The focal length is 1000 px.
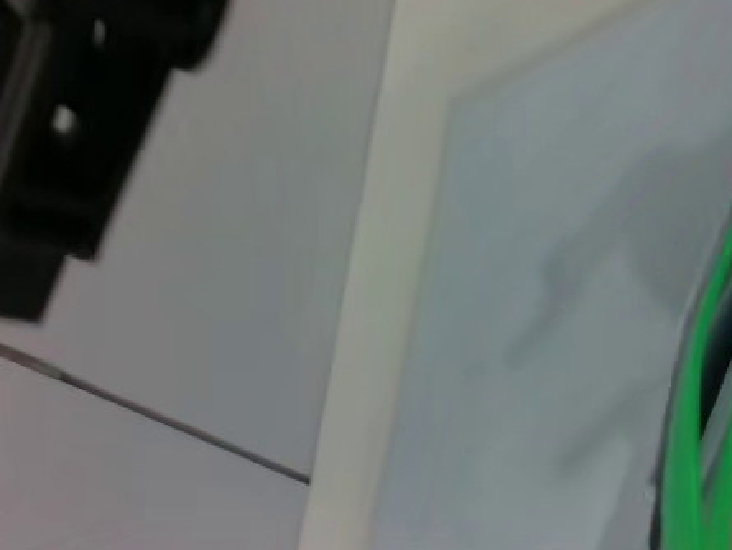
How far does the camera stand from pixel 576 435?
327 millimetres

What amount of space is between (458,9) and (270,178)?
141 millimetres

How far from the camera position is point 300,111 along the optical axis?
508 millimetres

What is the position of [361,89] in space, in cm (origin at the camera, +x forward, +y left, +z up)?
(54.6, 0.3, 10.1)

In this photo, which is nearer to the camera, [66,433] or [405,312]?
[66,433]

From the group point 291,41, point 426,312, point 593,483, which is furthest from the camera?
point 291,41

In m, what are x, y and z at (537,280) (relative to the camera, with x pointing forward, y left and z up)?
(0.378, -0.064, -0.002)

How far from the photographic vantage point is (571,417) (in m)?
0.33

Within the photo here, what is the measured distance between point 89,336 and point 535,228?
17.9cm

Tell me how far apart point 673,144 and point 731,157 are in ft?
0.09

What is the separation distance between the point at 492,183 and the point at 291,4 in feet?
0.56

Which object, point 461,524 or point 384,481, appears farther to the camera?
point 384,481

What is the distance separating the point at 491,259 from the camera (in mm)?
408

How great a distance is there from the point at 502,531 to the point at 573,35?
0.21 meters

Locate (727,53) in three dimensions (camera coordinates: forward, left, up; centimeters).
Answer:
(35.0, -12.4, 7.6)

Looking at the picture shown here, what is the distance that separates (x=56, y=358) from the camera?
378 millimetres

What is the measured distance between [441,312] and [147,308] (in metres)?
0.12

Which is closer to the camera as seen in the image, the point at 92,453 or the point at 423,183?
the point at 92,453

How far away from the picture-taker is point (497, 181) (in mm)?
429

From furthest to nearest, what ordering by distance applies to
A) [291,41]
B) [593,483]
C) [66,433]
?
[291,41] → [66,433] → [593,483]

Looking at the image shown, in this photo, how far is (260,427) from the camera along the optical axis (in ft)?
1.41

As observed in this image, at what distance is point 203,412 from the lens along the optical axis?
1.357 feet

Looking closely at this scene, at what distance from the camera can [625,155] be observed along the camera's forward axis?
0.37 metres
